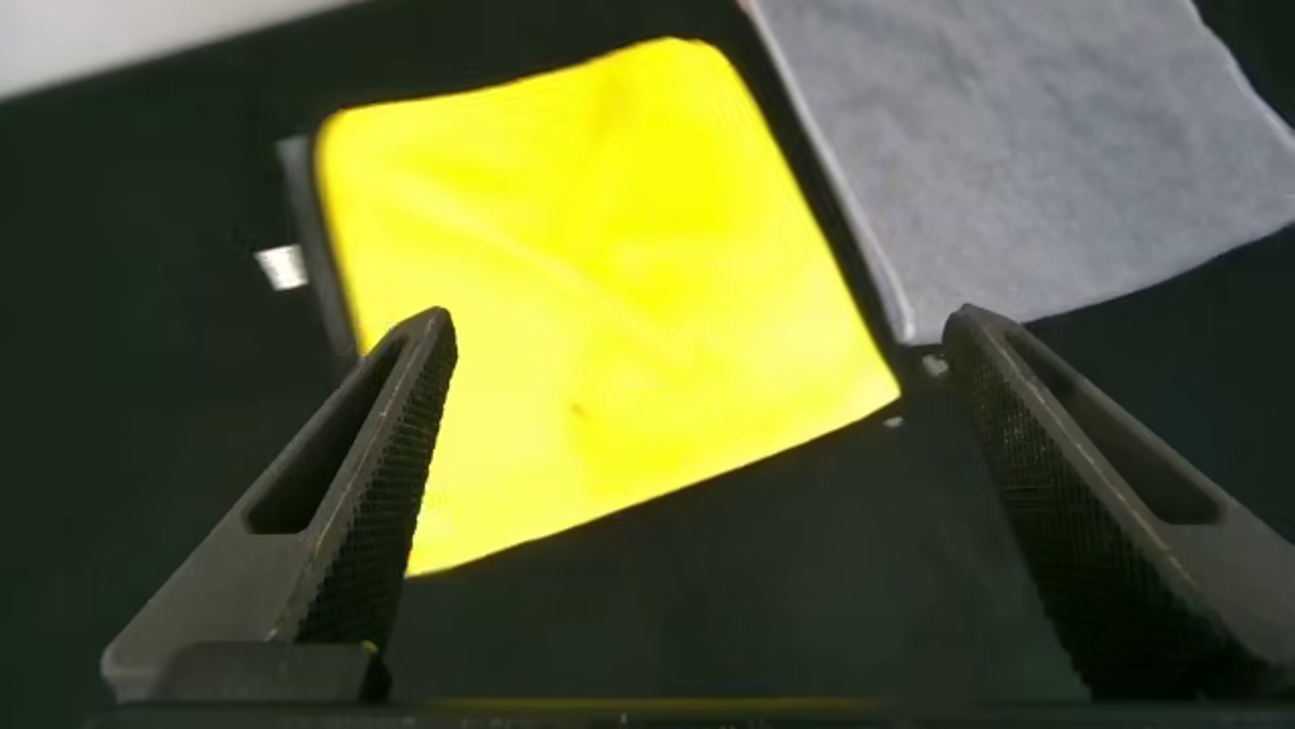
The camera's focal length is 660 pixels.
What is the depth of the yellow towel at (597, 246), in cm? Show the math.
Real size ≈ 26.8 cm
Edges: (556, 71), (657, 495)
Apparent size = √((657 − 556)² + (495 − 71)²) = 436 px
Distance = focal length × real size ÷ apparent size = 660 × 26.8 ÷ 436 = 40.6 cm
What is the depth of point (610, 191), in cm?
39.3
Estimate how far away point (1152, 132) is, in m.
0.45
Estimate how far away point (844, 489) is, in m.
0.37
